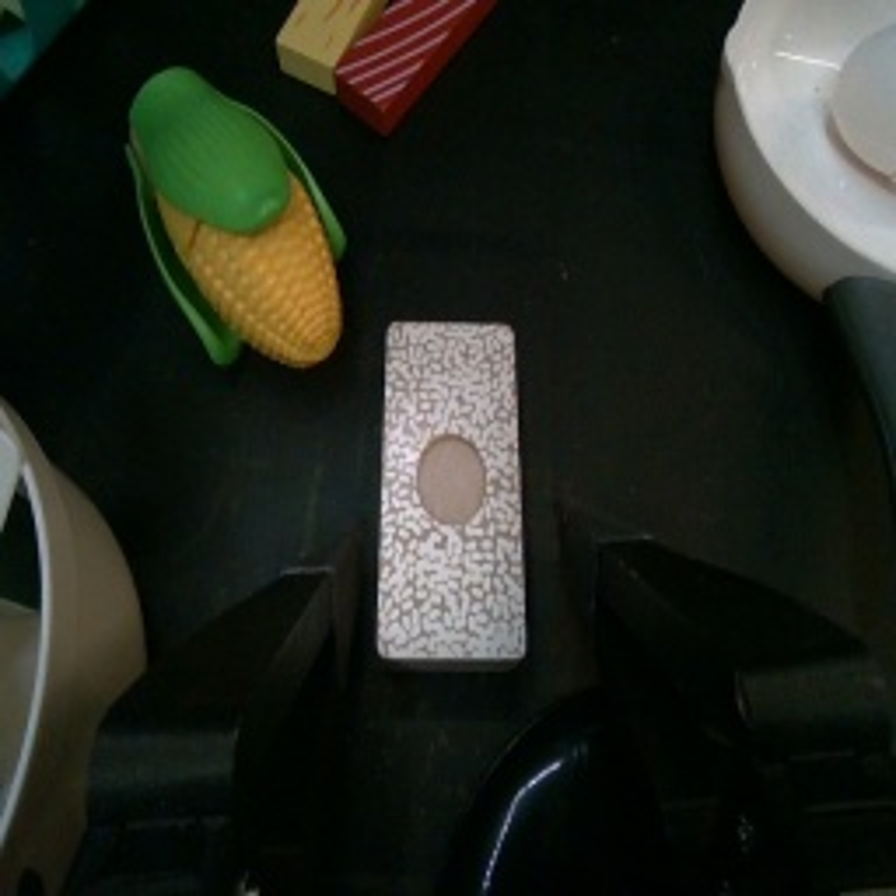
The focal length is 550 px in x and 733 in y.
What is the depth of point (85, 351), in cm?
17.2
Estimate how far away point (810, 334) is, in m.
0.19
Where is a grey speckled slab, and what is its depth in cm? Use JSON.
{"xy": [453, 474], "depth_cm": 14.4}
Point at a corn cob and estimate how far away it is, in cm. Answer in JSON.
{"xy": [246, 229], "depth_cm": 14.2}
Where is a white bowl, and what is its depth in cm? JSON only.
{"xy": [824, 141], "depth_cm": 20.7}
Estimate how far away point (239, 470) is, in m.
0.16
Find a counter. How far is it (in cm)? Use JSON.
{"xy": [666, 386], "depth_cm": 17.9}
